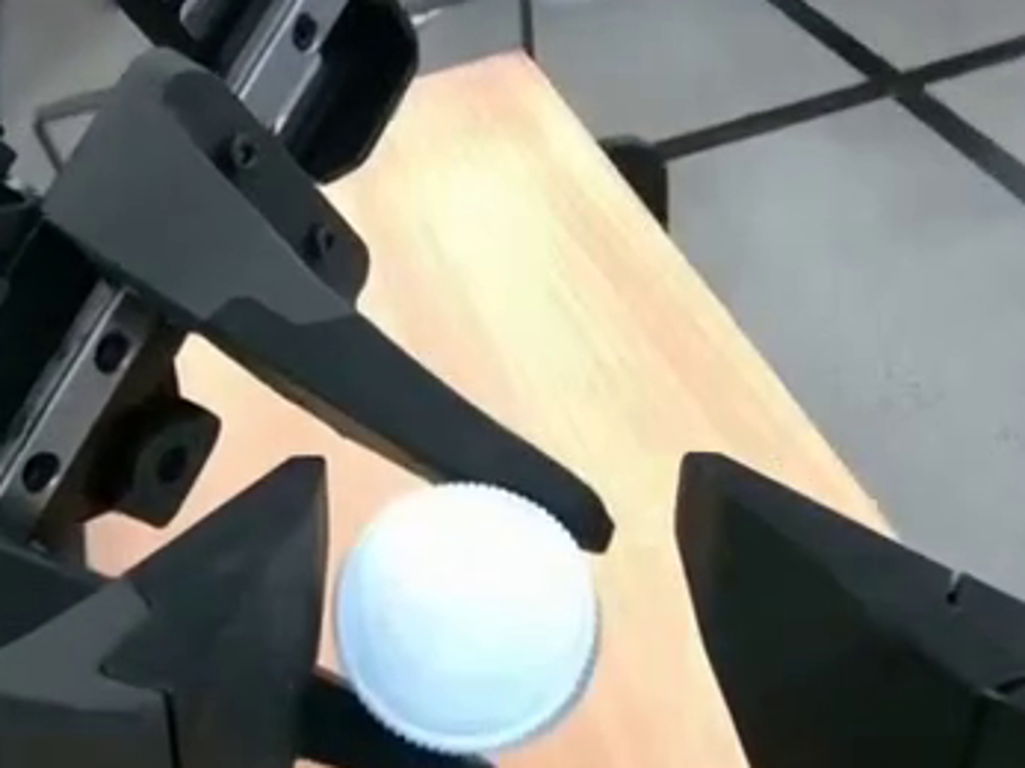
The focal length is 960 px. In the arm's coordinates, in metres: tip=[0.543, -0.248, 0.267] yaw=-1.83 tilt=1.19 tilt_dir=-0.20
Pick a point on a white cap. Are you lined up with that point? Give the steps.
White cap: at (465, 618)
Going straight down, the gripper lands at: (501, 489)
Error right in the picture ≈ -0.004 m
Error up in the picture ≈ -0.017 m
Picture right, in the arm's axes = (cos(yaw), sin(yaw)) = (cos(-1.83), sin(-1.83)) = (-0.256, -0.967)
Picture up, in the arm's axes = (-sin(yaw), cos(yaw)) = (0.967, -0.256)
Move = error right × picture right + error up × picture up = -0.004 × (-0.256, -0.967) + (-0.017) × (0.967, -0.256) = (-0.015, 0.008) m
Target = tip + move = (0.543, -0.248) + (-0.015, 0.008) = (0.528, -0.240) m
Distance to move = √((-0.015)² + 0.008²) = 0.017 m
Lined up (within 0.02 m)? 0.017 < 0.02, so yes
